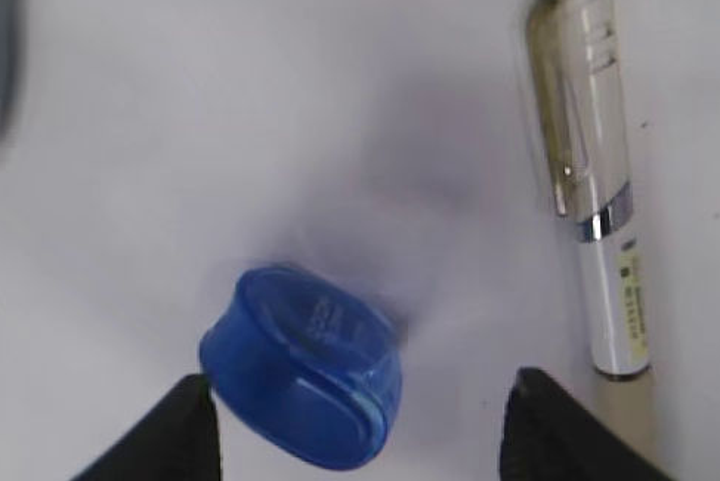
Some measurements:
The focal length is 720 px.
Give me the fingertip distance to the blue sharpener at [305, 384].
The separation between the fingertips and the blue sharpener at [305, 384] measures 1.2 cm.
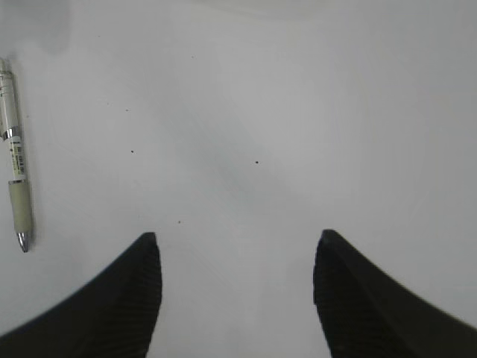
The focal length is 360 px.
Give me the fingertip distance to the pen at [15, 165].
The separation between the fingertips and the pen at [15, 165] measures 23.4 cm.
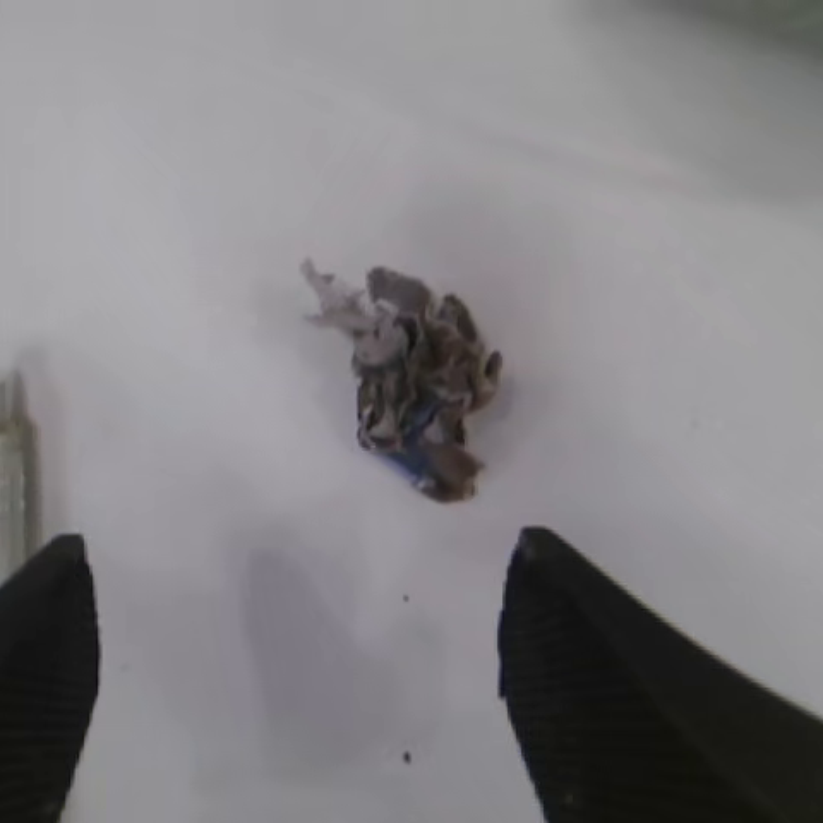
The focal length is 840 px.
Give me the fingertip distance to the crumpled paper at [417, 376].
The separation between the fingertips and the crumpled paper at [417, 376] measures 5.1 cm.
